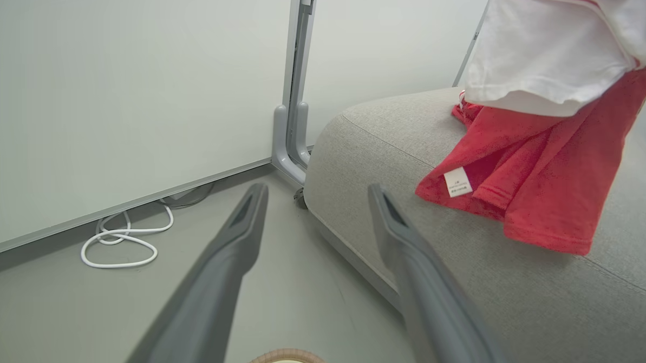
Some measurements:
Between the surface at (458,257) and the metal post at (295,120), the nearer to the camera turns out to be the surface at (458,257).
